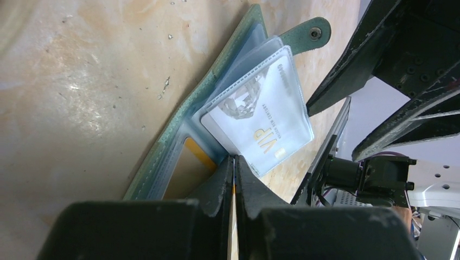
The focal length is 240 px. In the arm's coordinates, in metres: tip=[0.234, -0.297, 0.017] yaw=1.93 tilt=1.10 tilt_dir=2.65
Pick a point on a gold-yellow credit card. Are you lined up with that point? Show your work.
Gold-yellow credit card: at (195, 168)
Going straight down, the gripper lands at: (222, 157)
Gap right in the picture ≈ -0.031 m
Gap up in the picture ≈ 0.004 m
Picture right, in the arm's axes = (cos(yaw), sin(yaw)) = (cos(1.93), sin(1.93)) = (-0.352, 0.936)
Picture up, in the arm's axes = (-sin(yaw), cos(yaw)) = (-0.936, -0.352)
Move = gap right × picture right + gap up × picture up = -0.031 × (-0.352, 0.936) + 0.004 × (-0.936, -0.352) = (0.007, -0.030) m
New position = tip + move = (0.234, -0.297) + (0.007, -0.030) = (0.241, -0.327) m
Length of the move = √(0.007² + (-0.030)²) = 0.031 m
Lined up (within 0.02 m)? 0.031 ≥ 0.02, so no
